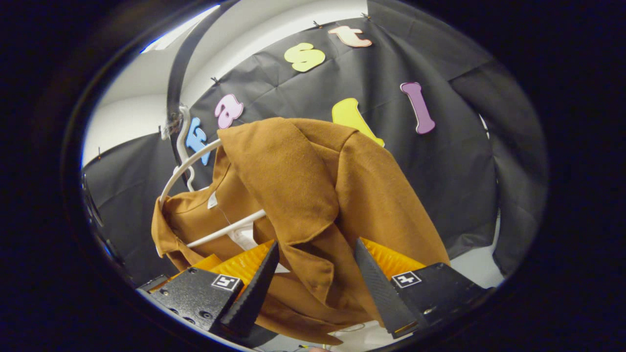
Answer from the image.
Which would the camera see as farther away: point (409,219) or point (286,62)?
Point (286,62) lies farther out.

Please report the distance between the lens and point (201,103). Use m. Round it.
Around 0.69 meters.

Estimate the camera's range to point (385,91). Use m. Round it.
Around 0.56 meters.

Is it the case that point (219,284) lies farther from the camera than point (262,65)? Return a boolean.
False

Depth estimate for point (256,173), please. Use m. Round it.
About 0.11 meters from the camera.

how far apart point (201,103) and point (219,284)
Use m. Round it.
Roughly 1.11 meters in a straight line.

